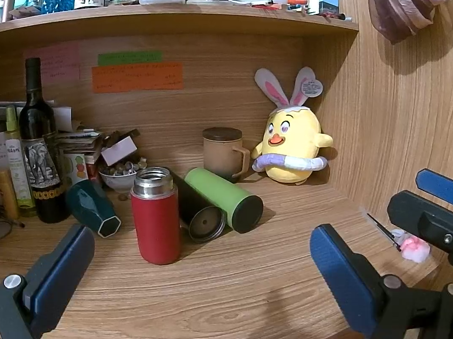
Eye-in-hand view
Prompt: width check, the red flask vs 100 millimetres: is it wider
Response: No.

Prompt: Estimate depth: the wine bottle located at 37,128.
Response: Approx. 361 millimetres.

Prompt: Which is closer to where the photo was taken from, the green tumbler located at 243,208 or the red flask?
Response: The red flask.

